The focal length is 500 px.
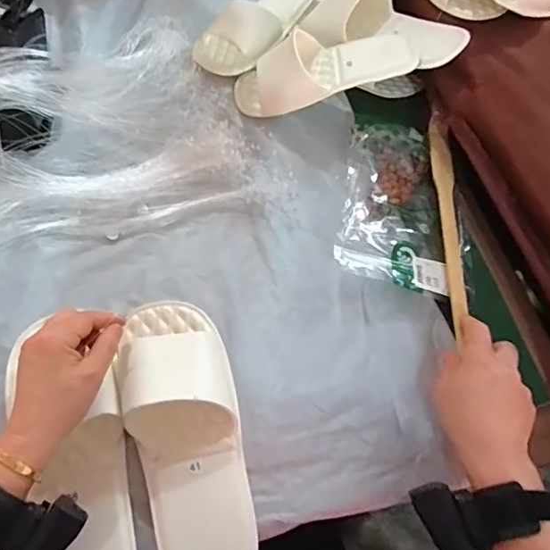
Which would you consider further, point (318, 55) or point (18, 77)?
point (318, 55)

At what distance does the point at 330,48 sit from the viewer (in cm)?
65.3

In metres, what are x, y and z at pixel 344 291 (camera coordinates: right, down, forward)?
(0.075, 0.017, 0.567)

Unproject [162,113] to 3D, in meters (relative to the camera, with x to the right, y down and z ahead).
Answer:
(-0.146, -0.210, 0.625)

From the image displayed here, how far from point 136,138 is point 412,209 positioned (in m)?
0.349

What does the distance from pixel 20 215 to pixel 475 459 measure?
0.509m

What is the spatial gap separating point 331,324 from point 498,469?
0.195m

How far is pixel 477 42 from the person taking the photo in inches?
24.80

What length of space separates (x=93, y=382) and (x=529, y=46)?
0.630 meters

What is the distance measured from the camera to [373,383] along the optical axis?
0.531 meters

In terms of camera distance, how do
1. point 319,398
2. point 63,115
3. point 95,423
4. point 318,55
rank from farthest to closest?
1. point 318,55
2. point 63,115
3. point 319,398
4. point 95,423

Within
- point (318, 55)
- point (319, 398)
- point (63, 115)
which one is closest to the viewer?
point (319, 398)

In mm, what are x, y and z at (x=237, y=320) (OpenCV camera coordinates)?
(-41, 48, 539)

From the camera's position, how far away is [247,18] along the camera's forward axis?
2.206 ft

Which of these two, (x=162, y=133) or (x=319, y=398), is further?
(x=162, y=133)

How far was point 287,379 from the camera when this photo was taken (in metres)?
0.521

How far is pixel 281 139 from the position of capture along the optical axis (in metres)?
0.682

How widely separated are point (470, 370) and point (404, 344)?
0.095 m

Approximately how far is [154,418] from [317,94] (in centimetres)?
43.2

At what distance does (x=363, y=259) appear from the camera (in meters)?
0.549

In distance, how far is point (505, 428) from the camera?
1.457 ft

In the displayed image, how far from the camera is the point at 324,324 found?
55.1 cm

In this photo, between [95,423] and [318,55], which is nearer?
[95,423]
